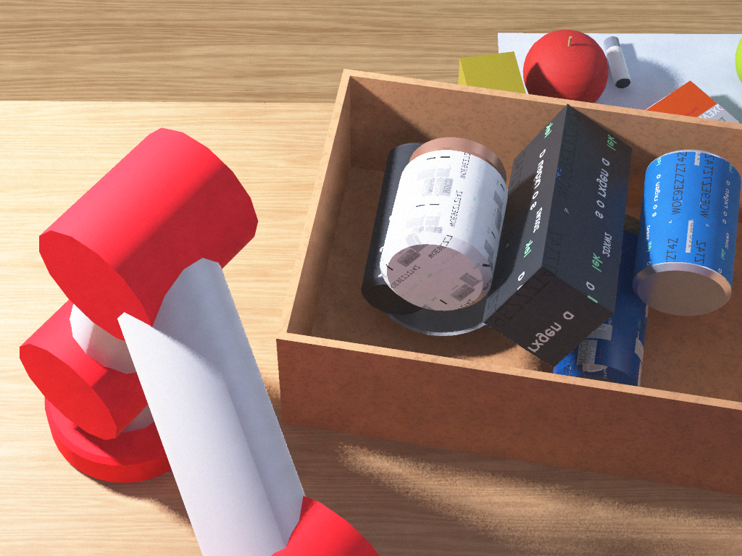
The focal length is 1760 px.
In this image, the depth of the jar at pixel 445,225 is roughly 1.26m.
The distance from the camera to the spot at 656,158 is 1.42m.
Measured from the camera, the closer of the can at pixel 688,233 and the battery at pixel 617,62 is the can.
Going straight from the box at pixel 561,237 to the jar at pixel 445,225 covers 0.08m.
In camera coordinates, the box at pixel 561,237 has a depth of 1.26m.
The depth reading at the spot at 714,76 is 1.56m.
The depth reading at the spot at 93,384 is 1.22m.
